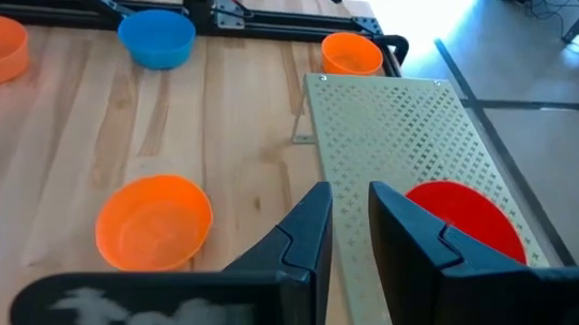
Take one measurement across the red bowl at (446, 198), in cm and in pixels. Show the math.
Physical size ≈ 10.1 cm
Opposite edges: (419, 184), (519, 239)
Size in the image = √((519 - 419)² + (239 - 184)²) = 114 px
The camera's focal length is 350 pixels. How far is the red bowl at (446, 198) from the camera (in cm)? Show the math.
Depth = focal length × physical size / size in the image = 350 × 10.1 / 114 = 31.0 cm
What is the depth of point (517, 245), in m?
0.308
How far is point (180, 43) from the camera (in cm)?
63.1
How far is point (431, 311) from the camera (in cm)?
6.3
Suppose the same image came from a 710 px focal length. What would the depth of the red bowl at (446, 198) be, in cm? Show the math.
Depth = focal length × physical size / size in the image = 710 × 10.1 / 114 = 62.9 cm
